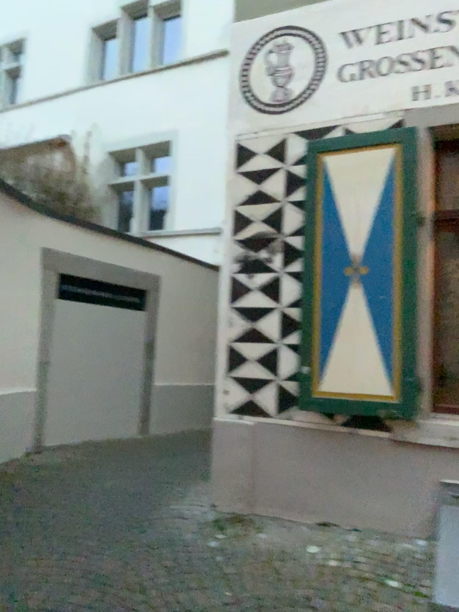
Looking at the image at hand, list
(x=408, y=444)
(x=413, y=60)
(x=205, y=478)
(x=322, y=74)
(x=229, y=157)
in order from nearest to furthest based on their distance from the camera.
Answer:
1. (x=408, y=444)
2. (x=413, y=60)
3. (x=322, y=74)
4. (x=229, y=157)
5. (x=205, y=478)

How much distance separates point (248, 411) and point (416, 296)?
145cm

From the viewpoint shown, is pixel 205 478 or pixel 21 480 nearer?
pixel 21 480

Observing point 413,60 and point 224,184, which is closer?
point 413,60

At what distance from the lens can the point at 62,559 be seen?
109 inches

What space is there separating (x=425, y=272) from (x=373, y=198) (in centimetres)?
61

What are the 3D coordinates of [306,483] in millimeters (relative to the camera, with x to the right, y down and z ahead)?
(536, 1272, 3547)

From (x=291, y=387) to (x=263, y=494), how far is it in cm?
79

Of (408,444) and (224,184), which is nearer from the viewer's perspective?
(408,444)

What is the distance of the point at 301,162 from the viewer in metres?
3.78

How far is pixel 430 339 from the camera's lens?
3.30 meters

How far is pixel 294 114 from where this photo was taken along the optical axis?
12.7 feet

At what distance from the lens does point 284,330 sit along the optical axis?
3746 millimetres

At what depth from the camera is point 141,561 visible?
9.27 ft

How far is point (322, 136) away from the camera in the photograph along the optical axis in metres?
3.72

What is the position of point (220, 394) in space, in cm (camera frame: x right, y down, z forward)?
(-7, 72, 390)

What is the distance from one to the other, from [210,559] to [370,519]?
109 cm

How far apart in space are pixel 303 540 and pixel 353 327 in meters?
1.38

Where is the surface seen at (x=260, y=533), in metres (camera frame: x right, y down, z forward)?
(0.21, 1.51, 3.30)

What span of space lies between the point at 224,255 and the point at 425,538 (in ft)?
7.75

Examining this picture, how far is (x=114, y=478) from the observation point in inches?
169

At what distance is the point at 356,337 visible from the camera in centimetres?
342

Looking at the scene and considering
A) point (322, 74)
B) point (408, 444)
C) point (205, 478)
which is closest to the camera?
point (408, 444)
